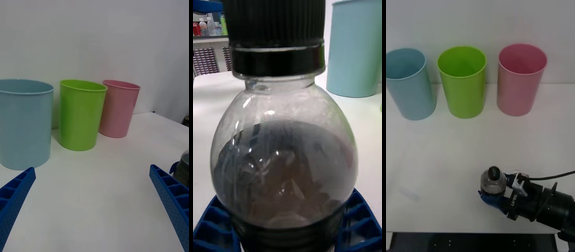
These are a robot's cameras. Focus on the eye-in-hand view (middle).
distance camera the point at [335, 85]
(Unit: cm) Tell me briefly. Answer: The distance from the camera to the point at [335, 85] is 44.8 centimeters.
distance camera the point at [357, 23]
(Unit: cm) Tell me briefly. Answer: The distance from the camera to the point at [357, 23] is 34.3 centimeters.
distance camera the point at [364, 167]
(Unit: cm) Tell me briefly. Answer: The distance from the camera to the point at [364, 167] is 22.3 centimeters.
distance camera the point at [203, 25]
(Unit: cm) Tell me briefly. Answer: The distance from the camera to the point at [203, 25] is 137.7 centimeters.
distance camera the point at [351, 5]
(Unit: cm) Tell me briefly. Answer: The distance from the camera to the point at [351, 5] is 33.3 centimeters.
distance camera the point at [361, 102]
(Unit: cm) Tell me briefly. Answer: The distance from the camera to the point at [361, 102] is 40.9 centimeters.
